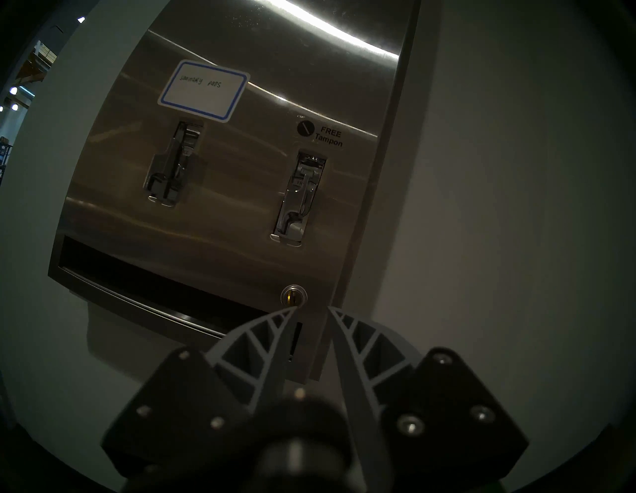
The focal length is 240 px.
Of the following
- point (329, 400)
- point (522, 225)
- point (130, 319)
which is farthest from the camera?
point (522, 225)

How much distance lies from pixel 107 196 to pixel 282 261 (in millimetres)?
189

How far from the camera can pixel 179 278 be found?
0.217m

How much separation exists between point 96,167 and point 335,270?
268 millimetres

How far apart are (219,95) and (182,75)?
0.169ft

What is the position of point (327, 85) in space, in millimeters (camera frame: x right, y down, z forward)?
(13, -158, 226)

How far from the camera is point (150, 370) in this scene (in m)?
0.259

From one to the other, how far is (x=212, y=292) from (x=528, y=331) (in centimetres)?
39.3

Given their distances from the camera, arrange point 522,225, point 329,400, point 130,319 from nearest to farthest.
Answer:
point 130,319 → point 329,400 → point 522,225

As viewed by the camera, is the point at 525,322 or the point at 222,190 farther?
the point at 525,322

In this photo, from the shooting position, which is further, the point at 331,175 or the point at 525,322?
the point at 525,322

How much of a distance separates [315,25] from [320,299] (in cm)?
29.0

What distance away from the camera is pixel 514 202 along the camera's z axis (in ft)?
0.945

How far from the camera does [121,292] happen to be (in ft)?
0.717

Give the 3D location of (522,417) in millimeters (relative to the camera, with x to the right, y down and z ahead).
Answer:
(303, 251, 267)

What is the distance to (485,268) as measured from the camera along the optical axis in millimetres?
281

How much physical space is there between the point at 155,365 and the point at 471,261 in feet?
1.318

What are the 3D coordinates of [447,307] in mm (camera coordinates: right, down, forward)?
(160, 76, 276)

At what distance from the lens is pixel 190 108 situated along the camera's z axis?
21.8 cm

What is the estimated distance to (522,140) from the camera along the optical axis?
295mm

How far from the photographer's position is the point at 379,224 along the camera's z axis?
0.280 metres

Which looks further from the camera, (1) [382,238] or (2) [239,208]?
(1) [382,238]

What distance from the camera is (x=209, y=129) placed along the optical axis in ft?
0.721
